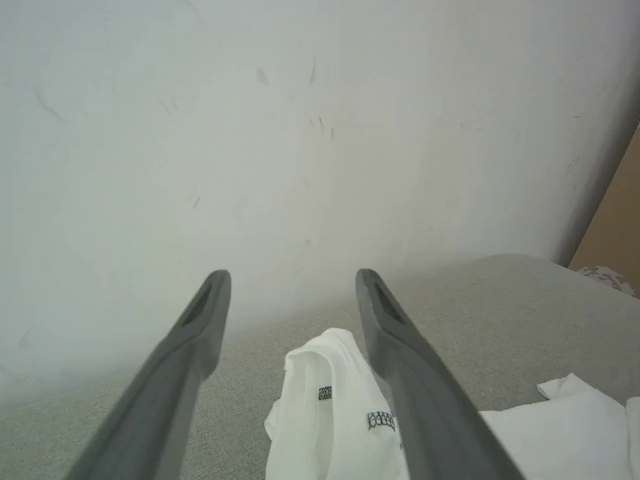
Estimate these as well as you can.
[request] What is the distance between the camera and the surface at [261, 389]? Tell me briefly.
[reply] Roughly 28.3 centimetres from the viewpoint.
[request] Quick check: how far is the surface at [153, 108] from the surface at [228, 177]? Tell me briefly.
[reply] Around 10.3 centimetres, point to point.
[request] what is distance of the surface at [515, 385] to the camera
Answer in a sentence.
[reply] The camera is 30.7 centimetres from the surface at [515, 385].
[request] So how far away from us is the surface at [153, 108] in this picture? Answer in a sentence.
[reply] It's about 30.3 centimetres away.
